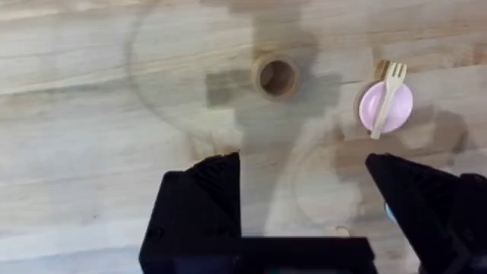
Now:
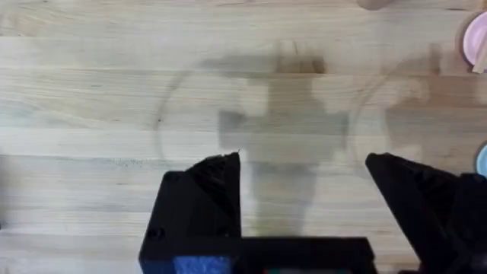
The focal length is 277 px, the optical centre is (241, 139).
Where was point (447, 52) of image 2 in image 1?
[347, 121]
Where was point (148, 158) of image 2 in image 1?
[93, 249]
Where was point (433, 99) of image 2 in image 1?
[341, 160]
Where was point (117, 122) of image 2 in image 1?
[55, 225]
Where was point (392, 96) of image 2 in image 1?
[304, 164]
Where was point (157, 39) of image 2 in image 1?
[72, 149]
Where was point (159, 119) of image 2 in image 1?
[94, 216]
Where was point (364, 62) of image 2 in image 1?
[273, 140]
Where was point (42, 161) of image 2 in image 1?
out of view
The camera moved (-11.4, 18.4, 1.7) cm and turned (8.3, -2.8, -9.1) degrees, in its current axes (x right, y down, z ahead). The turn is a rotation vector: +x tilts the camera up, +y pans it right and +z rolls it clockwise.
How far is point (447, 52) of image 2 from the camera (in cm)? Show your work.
Match in image 1: (347, 121)
Lens distortion: small
With the camera's turn undone = (347, 121) rotated by (-8.3, 2.8, 9.1) degrees = (362, 180)
Shift in y = 180 - 52 = 128 px
Pixels from centre = 180 - 139 = 41 px
Depth = (focal length * move down - pixels from centre * move ahead) / shift = (277 * 18.4 - 41 * 1.7) / 128 = (5096.8 - 69.7) / 128 = 5027.1 / 128 = 39.3 cm
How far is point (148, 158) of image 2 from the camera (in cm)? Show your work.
Match in image 1: (93, 249)
Lens distortion: small
With the camera's turn undone = (93, 249) rotated by (-8.3, 2.8, 9.1) degrees = (82, 269)
Shift in y = 269 - 158 = 111 px
Pixels from centre = 269 - 139 = 130 px
Depth = (focal length * move down - pixels from centre * move ahead) / shift = (277 * 18.4 - 130 * 1.7) / 111 = (5096.8 - 221) / 111 = 4875.8 / 111 = 43.9 cm
